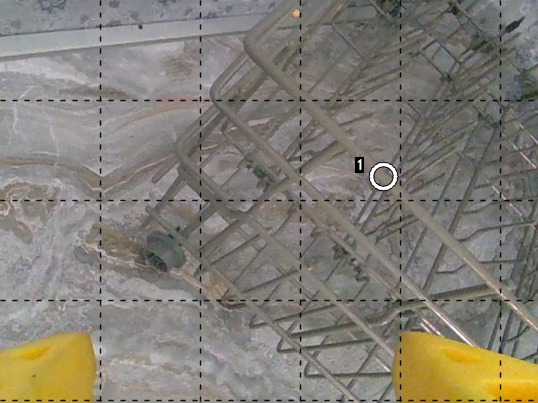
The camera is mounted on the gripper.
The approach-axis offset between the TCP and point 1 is 9 centimeters.
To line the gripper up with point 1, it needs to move 5 centimeters right.
